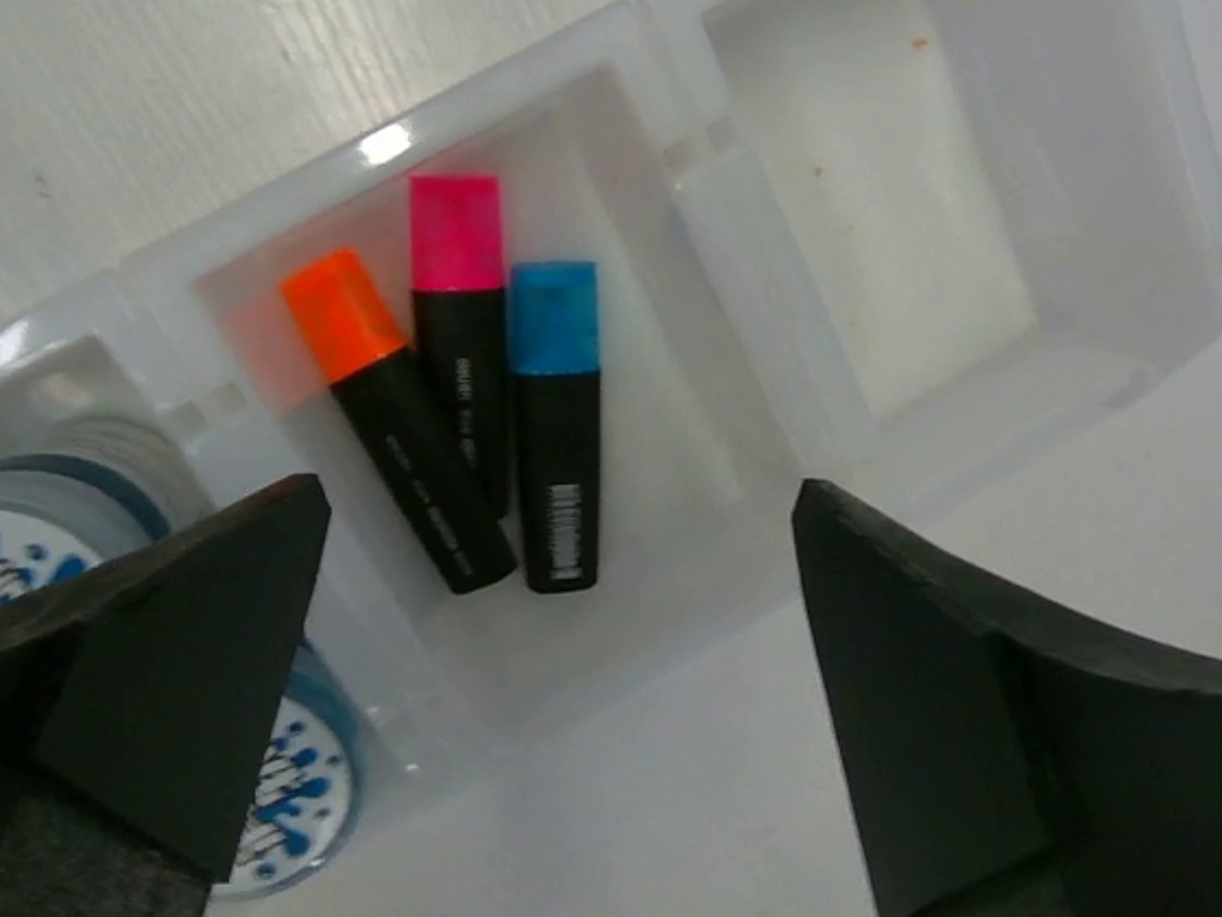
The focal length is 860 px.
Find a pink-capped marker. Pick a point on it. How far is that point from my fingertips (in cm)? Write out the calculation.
Where the fingertips would meet: at (555, 497), depth ≈ 14.9 cm
Pink-capped marker: at (454, 208), depth ≈ 23.8 cm
Forward = object depth − fingertip depth = 23.8 − 14.9 = 8.9 cm
Right of the fingertips ≈ -3.1 cm
Down from the fingertips ≈ -6.9 cm
Straight-line distance = √(forward² + right² + down²) = √(8.9² + (-3.1)² + (-6.9)²) = 11.7 cm
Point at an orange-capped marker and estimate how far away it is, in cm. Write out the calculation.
Location: (354, 337)
Opposite edges: (317, 264), (479, 586)
Size in the image = √((479 − 317)² + (586 − 264)²) = 360 px
Physical size ≈ 10.4 cm
Depth = focal length × physical size / size in the image = 860 × 10.4 / 360 = 24.8 cm
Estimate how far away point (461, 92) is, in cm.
17.8
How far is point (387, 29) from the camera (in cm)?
24.2
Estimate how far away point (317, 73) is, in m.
0.241
